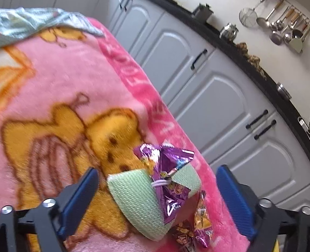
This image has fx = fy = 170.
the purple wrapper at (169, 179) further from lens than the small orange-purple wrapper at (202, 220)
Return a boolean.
False
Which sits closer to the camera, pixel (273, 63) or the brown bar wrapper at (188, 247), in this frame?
The brown bar wrapper at (188, 247).
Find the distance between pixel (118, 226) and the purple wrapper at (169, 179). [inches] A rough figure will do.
3 inches.
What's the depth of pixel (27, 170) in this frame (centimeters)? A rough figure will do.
13 centimeters.
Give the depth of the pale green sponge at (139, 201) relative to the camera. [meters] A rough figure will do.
0.15 meters.
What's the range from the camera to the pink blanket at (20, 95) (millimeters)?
174 millimeters.
